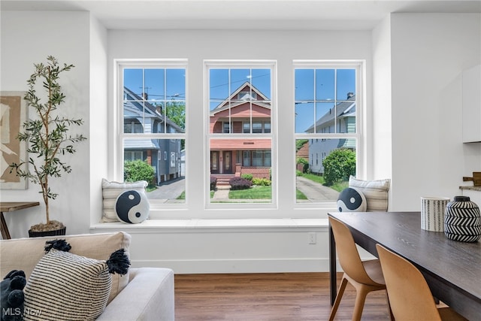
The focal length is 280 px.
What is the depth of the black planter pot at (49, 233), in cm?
266.6
